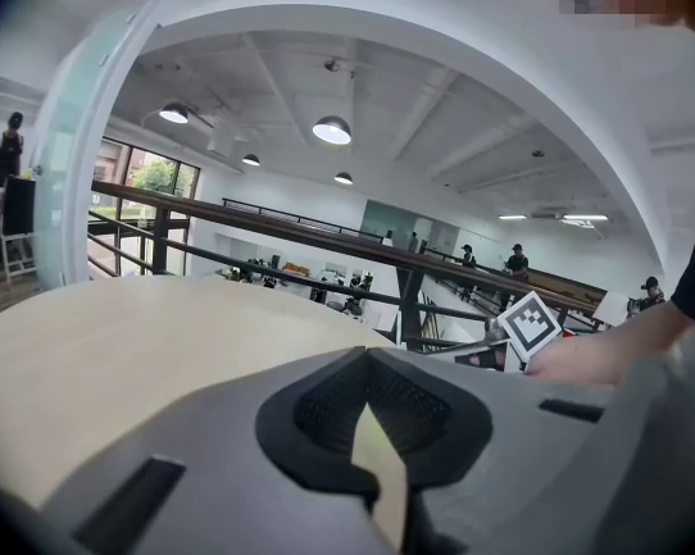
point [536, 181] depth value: 9.9 feet
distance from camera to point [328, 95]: 9.1 feet
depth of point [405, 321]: 2.9 feet
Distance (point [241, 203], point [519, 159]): 25.9 feet
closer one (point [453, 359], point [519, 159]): Point [453, 359]
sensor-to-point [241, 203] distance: 19.2 feet
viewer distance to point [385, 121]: 11.2 feet
